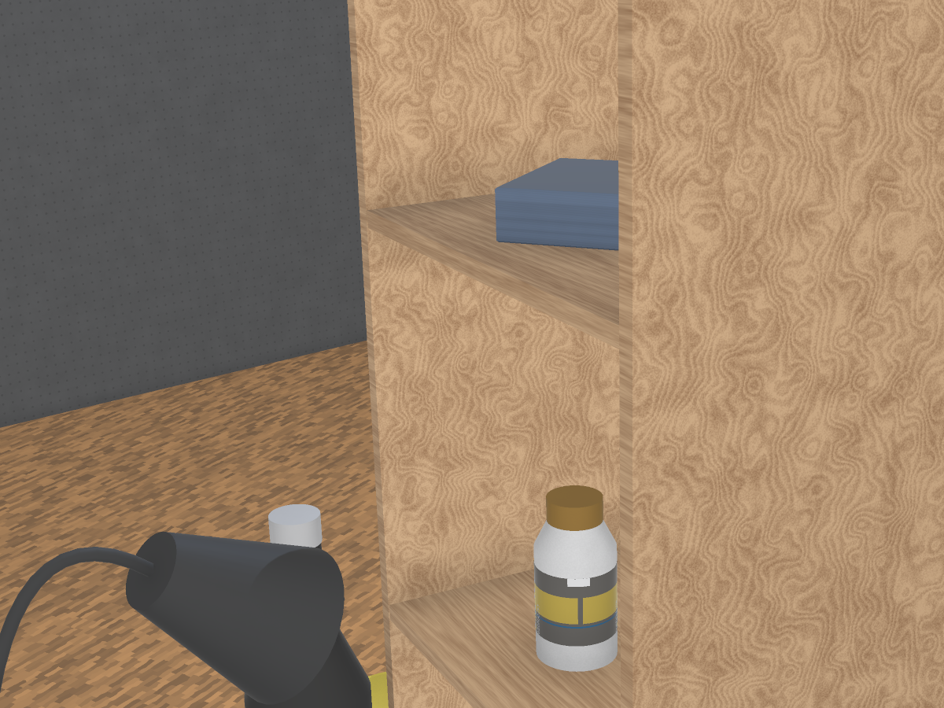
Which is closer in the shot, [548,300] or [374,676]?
[548,300]

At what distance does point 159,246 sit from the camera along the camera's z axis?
12.856 ft

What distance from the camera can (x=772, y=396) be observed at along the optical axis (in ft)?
1.946

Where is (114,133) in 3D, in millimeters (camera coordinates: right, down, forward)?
(-919, -567, 3773)

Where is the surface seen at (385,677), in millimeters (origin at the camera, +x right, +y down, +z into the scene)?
(-70, 261, 1181)

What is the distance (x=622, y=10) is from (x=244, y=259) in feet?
11.895

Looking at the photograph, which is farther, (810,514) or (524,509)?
(524,509)

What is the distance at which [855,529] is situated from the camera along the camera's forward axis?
0.633m

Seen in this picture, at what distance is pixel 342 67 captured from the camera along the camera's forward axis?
13.563ft

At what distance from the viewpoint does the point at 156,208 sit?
388.8 centimetres

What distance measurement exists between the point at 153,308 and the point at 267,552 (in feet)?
10.816

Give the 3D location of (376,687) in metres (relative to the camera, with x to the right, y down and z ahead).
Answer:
(-0.077, 0.268, 1.178)

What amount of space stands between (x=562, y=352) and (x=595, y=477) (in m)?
0.087

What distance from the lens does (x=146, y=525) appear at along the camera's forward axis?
123.58 inches

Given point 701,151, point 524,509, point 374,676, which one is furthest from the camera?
point 374,676

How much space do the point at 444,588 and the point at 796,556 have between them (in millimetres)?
298

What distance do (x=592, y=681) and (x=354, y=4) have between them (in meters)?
0.373

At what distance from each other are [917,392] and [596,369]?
27.7 cm

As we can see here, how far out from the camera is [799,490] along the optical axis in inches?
24.13

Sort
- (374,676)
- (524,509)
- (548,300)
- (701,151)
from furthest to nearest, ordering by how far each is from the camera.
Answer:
1. (374,676)
2. (524,509)
3. (548,300)
4. (701,151)

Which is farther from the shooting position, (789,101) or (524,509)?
(524,509)

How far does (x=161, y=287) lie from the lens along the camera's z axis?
3949mm

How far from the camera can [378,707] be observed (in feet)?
3.851
